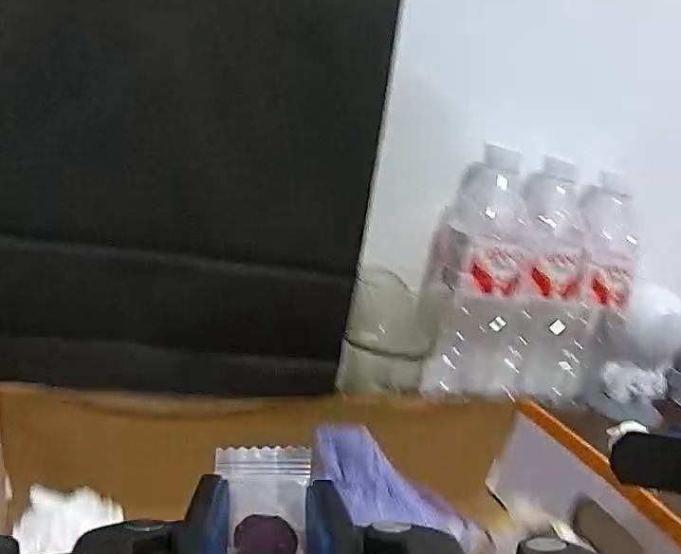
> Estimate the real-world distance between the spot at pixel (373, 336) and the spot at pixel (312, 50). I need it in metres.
0.234 metres.
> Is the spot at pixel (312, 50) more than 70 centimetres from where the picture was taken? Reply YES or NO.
NO.
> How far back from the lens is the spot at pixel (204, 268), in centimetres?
44.5 centimetres.
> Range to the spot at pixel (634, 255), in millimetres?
622 millimetres.
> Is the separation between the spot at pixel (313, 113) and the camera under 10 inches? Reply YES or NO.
NO.
